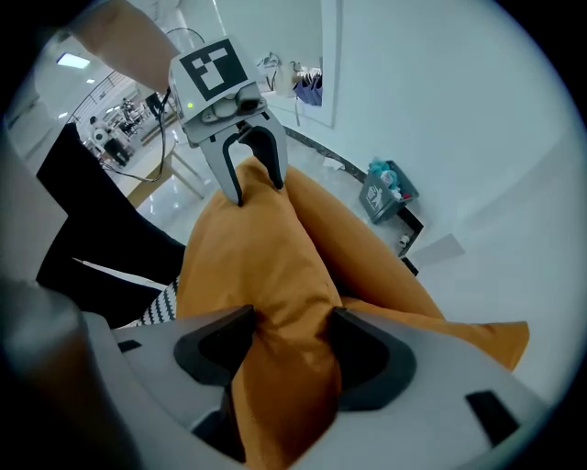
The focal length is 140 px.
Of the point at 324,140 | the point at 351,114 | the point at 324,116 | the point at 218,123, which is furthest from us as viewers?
the point at 324,140

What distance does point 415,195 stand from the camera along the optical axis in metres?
0.624

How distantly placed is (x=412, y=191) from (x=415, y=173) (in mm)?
104

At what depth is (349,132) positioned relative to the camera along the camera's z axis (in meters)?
0.766

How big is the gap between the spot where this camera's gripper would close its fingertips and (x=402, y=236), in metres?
1.120

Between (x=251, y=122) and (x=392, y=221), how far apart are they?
3.677ft

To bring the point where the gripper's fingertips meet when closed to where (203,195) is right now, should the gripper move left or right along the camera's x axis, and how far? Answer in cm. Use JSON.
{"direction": "left", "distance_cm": 77.5}

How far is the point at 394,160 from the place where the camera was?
661 millimetres

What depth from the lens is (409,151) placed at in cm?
54.3

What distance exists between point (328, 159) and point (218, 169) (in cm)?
118.7

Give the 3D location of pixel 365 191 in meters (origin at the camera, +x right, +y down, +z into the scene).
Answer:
(0.494, -0.316, 0.863)

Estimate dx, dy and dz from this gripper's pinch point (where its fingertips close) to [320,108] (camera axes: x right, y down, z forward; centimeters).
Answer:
(19.9, -96.0, 65.5)

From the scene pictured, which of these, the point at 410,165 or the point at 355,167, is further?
the point at 355,167

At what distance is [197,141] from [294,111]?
1.259m

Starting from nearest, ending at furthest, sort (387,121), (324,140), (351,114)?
(387,121), (351,114), (324,140)

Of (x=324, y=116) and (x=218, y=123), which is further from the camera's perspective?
(x=324, y=116)

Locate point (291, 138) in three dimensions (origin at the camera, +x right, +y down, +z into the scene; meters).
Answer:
(-0.020, -0.965, 1.180)

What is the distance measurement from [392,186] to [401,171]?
4.61 inches

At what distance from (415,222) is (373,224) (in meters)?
0.322

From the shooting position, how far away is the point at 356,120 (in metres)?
0.662

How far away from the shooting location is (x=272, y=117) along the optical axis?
0.146 m

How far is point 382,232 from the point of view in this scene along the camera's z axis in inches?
35.67

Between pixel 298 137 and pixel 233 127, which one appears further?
pixel 298 137

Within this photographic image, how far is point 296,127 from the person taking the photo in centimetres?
106.3

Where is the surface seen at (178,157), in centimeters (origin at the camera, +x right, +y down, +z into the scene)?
(-100.1, -69.9, 90.5)

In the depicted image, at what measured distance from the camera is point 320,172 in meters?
1.065
